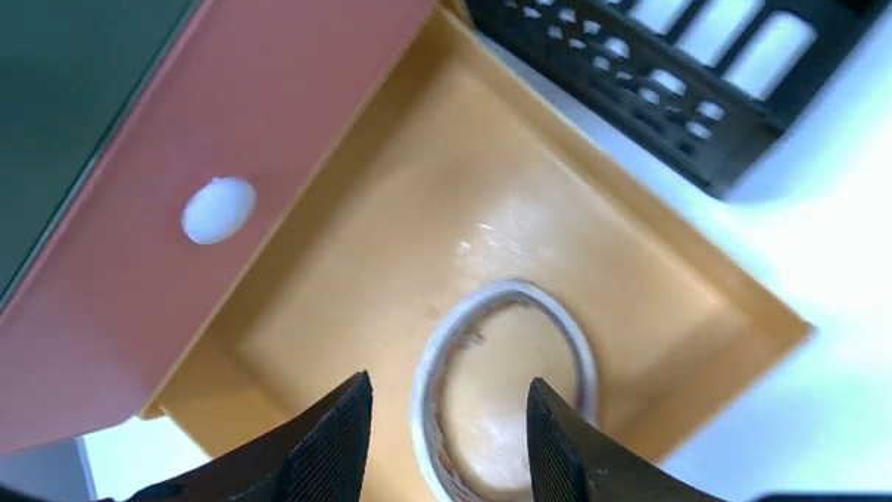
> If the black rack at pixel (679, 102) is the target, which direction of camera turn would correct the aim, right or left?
right
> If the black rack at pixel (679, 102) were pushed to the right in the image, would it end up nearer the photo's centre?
no
